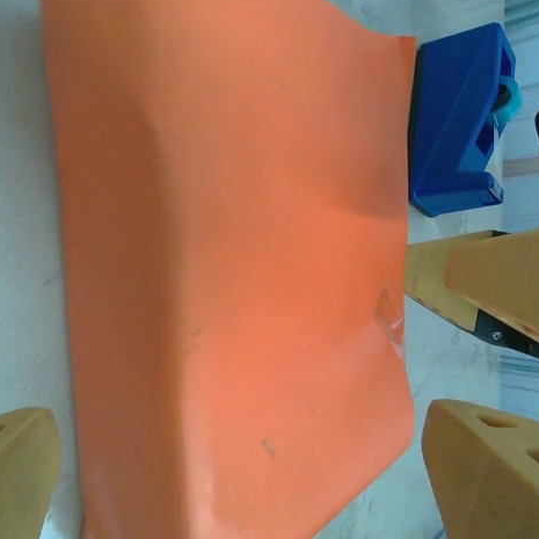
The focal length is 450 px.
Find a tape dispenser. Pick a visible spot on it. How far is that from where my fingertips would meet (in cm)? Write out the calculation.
Where the fingertips would meet: at (236, 422), depth ≈ 9.4 cm
Tape dispenser: at (457, 123), depth ≈ 37.3 cm
Forward = object depth - fingertip depth = 37.3 - 9.4 = 27.9 cm
Right of the fingertips ≈ 18.6 cm
Down from the fingertips ≈ -14.6 cm
Distance = sqrt(forward^2 + right^2 + down^2) = sqrt(27.9^2 + 18.6^2 + (-14.6)^2) = 36.6 cm
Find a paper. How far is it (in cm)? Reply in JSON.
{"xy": [226, 272], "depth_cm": 13.8}
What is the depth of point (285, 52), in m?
0.15
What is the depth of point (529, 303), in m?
0.14
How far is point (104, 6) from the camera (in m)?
0.12
